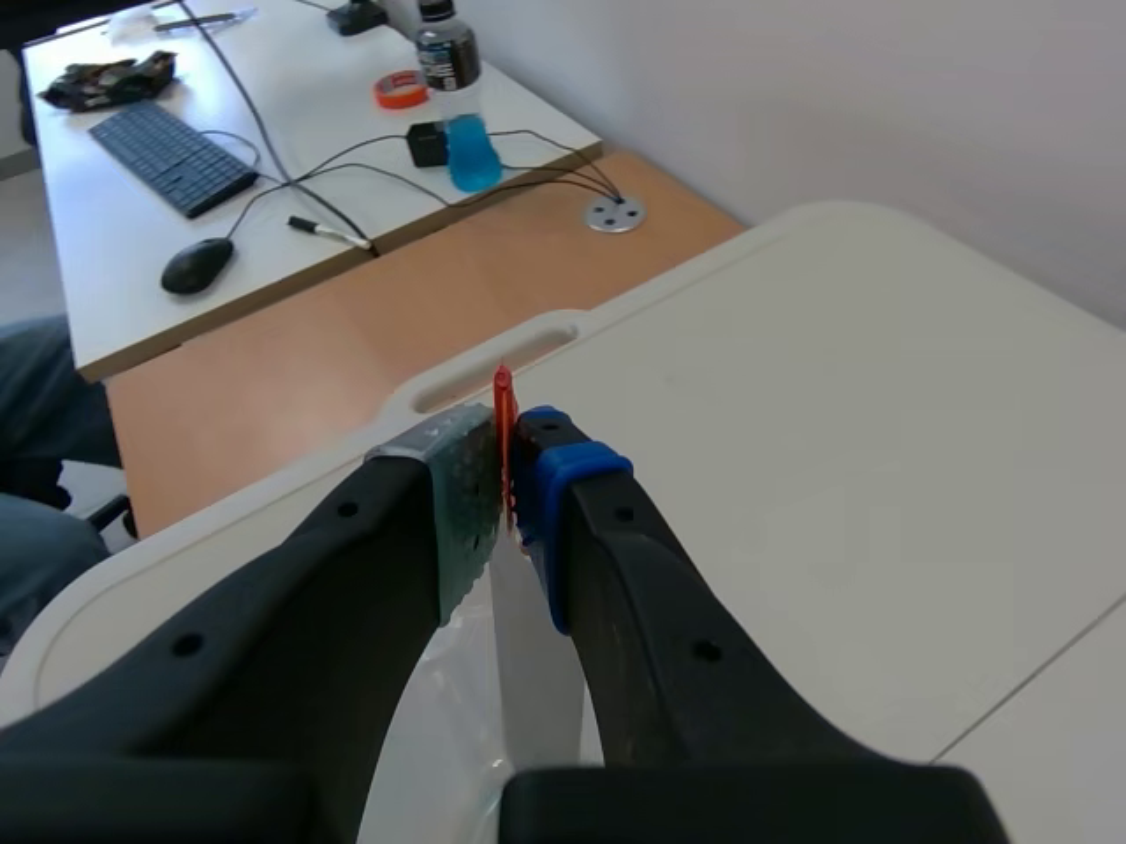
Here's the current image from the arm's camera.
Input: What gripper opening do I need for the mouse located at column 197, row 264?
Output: Roughly 5.4 centimeters
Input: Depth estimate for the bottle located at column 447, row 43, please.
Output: Roughly 74.9 centimeters
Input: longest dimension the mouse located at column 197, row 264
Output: Roughly 9.3 centimeters
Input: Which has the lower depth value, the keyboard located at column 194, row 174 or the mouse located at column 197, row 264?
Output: The mouse
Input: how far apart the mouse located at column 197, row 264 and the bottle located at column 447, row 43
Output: Roughly 39.1 centimeters
